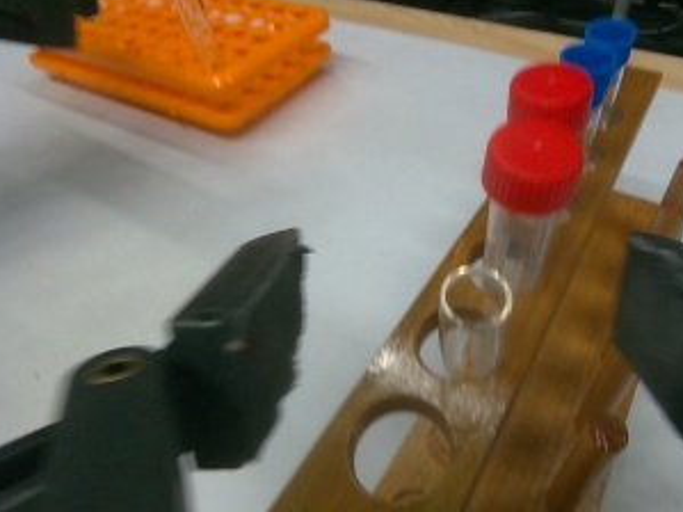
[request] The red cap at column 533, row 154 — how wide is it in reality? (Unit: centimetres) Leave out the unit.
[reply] 1.9
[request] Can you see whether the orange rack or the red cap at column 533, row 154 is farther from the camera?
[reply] orange rack
